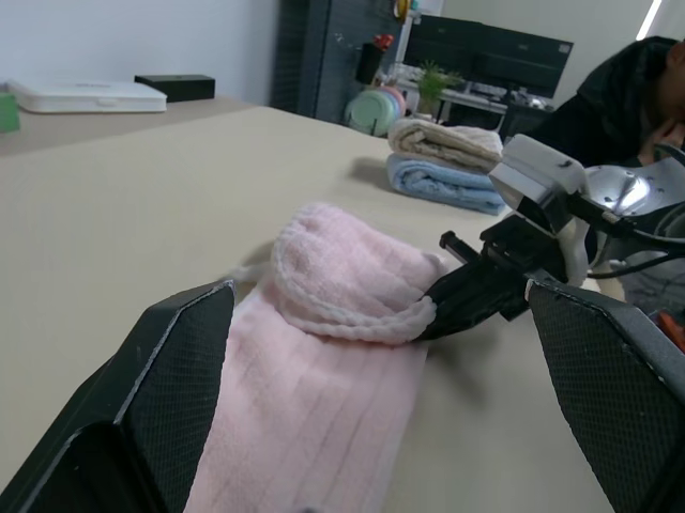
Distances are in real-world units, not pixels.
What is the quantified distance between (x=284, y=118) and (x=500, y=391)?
716 millimetres

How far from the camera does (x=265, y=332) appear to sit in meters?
0.238

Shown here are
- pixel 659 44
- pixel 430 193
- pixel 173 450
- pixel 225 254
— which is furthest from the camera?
pixel 659 44

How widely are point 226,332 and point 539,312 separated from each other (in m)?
0.073

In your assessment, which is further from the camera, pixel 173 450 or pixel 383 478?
pixel 383 478

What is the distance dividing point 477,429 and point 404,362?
0.054 meters

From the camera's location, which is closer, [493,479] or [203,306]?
[203,306]

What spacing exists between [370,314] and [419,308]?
30mm

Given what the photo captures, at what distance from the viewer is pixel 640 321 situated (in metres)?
0.071

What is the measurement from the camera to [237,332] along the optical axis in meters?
0.235

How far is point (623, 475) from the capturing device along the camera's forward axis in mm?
67

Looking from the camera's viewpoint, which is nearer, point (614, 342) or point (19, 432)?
point (614, 342)

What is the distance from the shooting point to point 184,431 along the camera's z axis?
72 millimetres

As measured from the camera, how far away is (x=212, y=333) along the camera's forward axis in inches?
3.49

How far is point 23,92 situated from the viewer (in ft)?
1.828

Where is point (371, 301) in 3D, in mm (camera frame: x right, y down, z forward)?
(18, 27, 265)

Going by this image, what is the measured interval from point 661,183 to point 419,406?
22.7cm

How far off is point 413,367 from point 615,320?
7.27 inches

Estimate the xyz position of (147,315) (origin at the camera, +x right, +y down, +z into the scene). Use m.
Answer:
(-0.035, 0.010, 0.075)

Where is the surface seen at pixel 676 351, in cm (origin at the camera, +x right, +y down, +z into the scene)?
(5.2, 1.4, 6.4)

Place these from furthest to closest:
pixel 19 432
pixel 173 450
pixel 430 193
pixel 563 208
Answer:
pixel 430 193, pixel 563 208, pixel 19 432, pixel 173 450

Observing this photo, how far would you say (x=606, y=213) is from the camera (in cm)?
21.5

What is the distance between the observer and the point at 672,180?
0.922 feet
